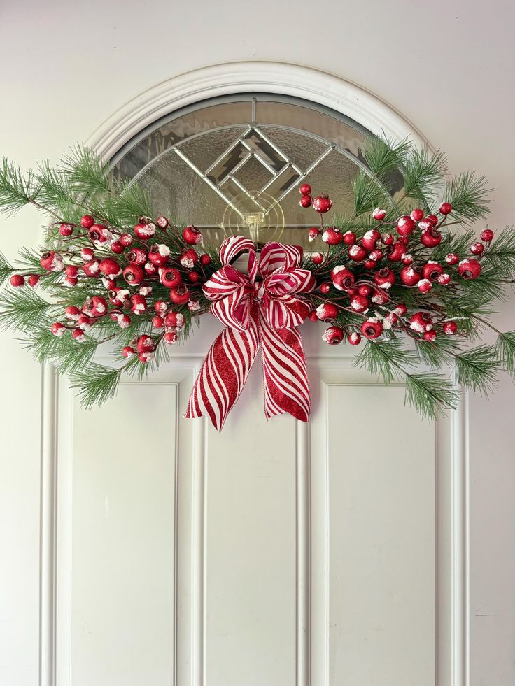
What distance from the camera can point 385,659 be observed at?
2.85 feet

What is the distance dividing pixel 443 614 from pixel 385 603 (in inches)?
4.7

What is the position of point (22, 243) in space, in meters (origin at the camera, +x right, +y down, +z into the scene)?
(-0.49, -0.21, 0.91)

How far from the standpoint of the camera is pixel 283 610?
0.87 m

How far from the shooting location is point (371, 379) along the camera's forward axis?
0.88m

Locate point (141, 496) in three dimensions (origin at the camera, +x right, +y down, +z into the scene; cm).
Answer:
(-23, 31, 88)

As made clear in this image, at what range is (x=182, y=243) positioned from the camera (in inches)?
31.3

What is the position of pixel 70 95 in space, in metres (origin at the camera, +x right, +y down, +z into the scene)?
(-0.39, -0.51, 0.91)

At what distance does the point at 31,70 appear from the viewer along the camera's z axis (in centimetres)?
91

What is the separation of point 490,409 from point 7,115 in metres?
1.16

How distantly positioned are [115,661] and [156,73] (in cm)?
120

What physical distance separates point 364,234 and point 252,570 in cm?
68

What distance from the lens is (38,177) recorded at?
2.77ft

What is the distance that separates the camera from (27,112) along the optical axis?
35.8 inches

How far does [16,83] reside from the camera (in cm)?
91

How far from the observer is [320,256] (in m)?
0.80

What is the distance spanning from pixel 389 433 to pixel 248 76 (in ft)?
2.53

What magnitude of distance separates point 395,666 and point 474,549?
0.28m
